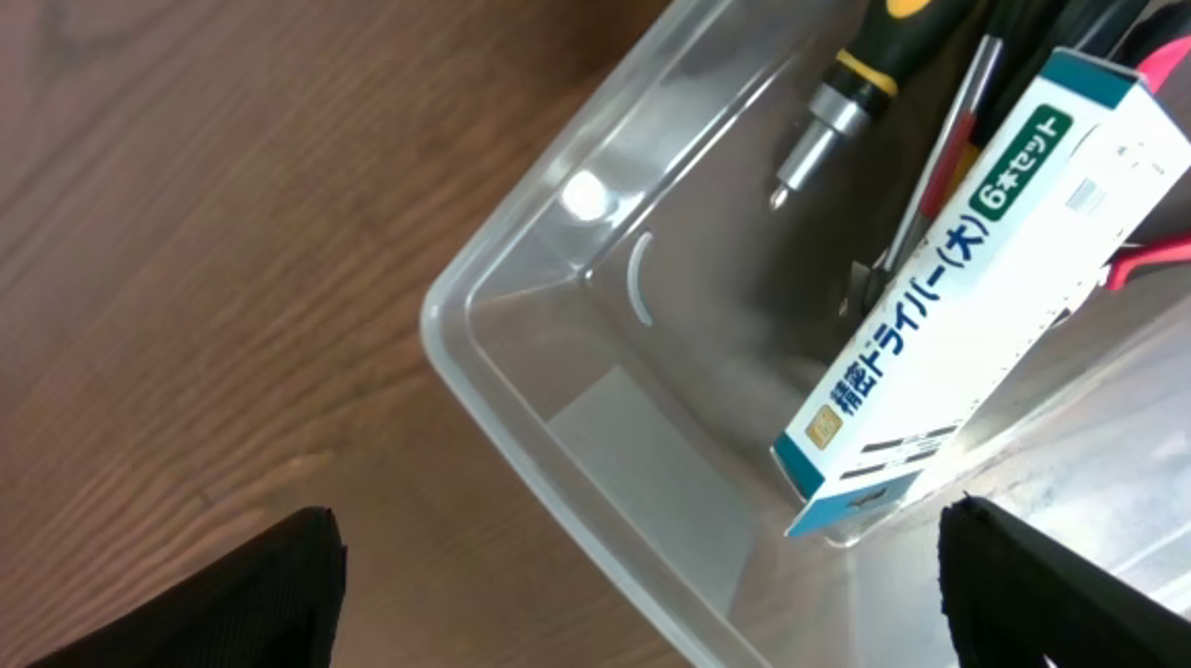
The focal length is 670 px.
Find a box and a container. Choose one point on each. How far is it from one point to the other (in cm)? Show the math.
Box: pixel (1091, 153), depth: about 15.1 cm
Container: pixel (632, 327), depth: about 28.3 cm
Offset in the image plane: about 11.9 cm
Depth offset = 28.3 - 15.1 = 13.2 cm
Distance = sqrt(offset in the image plane^2 + depth offset^2) = sqrt(11.9^2 + 13.2^2) = 17.8 cm
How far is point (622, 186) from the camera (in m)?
0.264
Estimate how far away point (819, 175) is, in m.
0.253
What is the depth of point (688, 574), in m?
0.203
